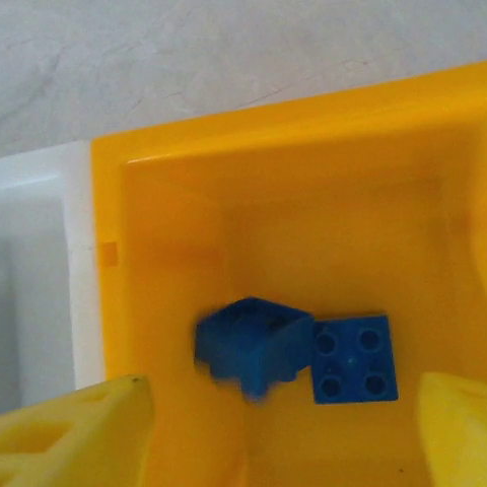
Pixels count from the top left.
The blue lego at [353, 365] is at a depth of 0.147 meters.
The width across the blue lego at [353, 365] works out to 0.030 meters.
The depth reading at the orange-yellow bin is 0.166 meters.
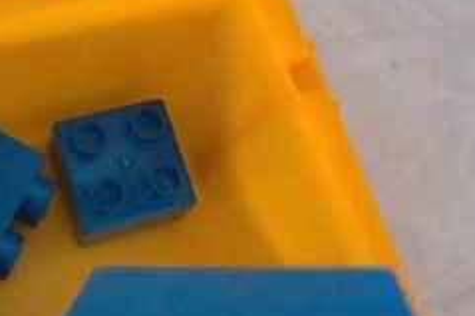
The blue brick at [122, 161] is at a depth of 0.203 meters.
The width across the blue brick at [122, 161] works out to 0.031 meters.
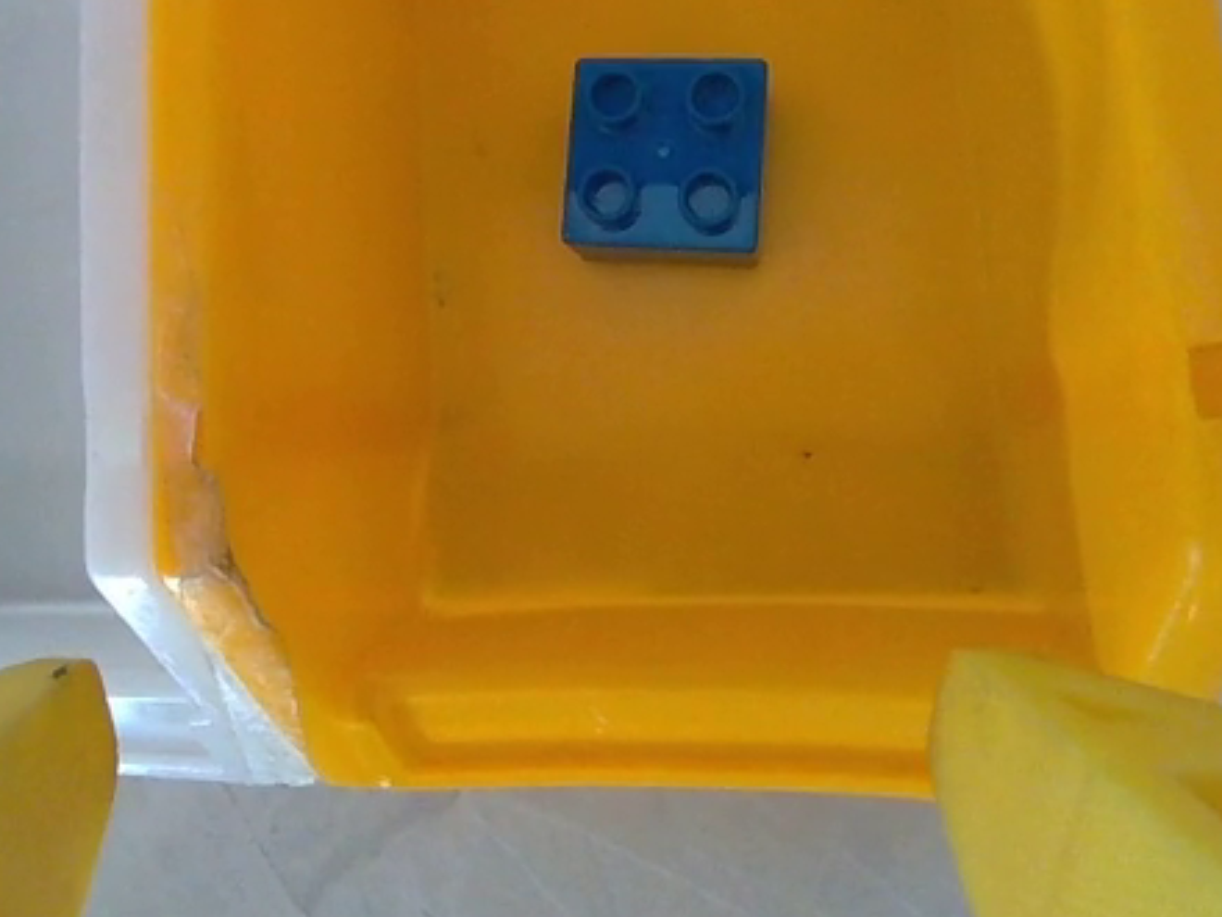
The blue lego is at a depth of 0.177 meters.
